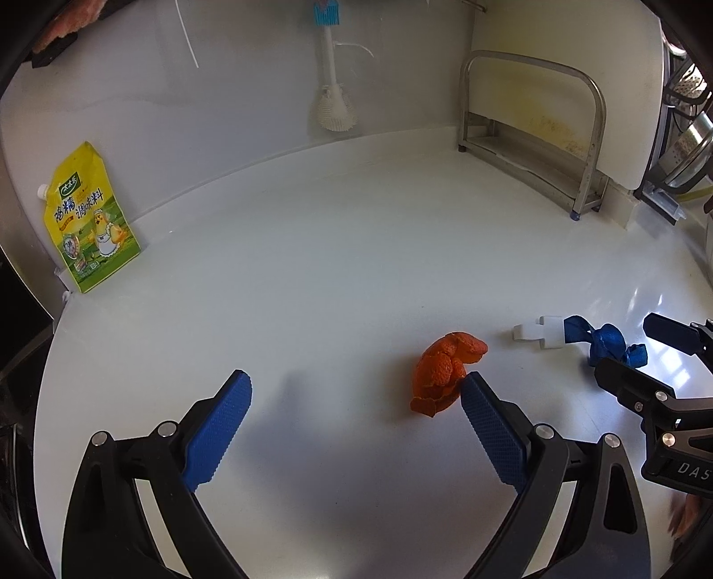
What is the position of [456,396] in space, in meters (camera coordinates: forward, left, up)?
(0.116, -0.046, -0.046)

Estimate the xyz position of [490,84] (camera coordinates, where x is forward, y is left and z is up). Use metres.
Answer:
(0.245, -0.177, 0.282)

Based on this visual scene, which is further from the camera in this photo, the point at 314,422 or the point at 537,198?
the point at 537,198

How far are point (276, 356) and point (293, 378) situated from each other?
0.065ft

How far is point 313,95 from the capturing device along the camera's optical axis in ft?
0.832

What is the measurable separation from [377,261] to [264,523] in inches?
7.33

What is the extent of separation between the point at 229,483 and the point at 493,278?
0.213 m

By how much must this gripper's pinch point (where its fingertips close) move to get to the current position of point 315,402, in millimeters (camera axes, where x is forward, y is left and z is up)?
(6, 21, -21)

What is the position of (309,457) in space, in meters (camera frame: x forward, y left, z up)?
(0.117, 0.023, -0.079)

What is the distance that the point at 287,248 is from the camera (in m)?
0.228

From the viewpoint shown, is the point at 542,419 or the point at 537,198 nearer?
the point at 542,419

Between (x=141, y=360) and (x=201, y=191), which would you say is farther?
(x=201, y=191)

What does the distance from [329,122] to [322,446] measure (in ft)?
1.068

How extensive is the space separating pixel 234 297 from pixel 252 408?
93 millimetres

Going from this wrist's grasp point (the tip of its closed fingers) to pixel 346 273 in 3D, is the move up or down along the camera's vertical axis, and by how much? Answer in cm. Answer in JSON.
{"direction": "up", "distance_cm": 5.3}

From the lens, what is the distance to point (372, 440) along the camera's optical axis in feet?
0.395

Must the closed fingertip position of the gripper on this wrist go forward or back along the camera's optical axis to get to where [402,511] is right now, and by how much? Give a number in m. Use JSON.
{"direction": "back", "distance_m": 0.036}

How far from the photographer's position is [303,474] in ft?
0.364

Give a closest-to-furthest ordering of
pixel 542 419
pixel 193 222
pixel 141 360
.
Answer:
pixel 542 419
pixel 141 360
pixel 193 222

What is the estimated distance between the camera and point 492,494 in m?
0.092

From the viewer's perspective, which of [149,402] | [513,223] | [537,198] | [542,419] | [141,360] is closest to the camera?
[542,419]

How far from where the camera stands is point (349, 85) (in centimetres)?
25.6

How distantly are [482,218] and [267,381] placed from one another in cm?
23.0

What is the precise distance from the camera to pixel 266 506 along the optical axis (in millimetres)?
99

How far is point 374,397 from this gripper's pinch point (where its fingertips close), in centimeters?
2.0

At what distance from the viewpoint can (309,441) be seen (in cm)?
12.3

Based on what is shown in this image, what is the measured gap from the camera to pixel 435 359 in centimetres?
12.2
